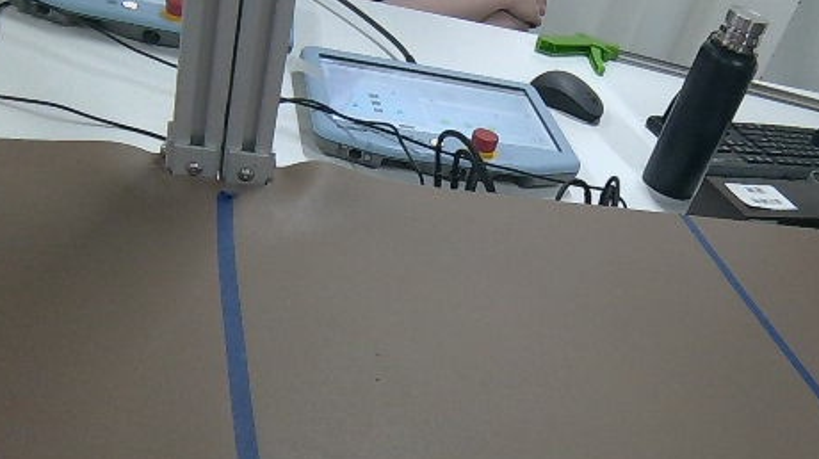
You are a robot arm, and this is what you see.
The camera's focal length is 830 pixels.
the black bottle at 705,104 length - 23.1 cm
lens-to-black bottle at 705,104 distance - 95.9 cm
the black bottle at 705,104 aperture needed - 6.9 cm
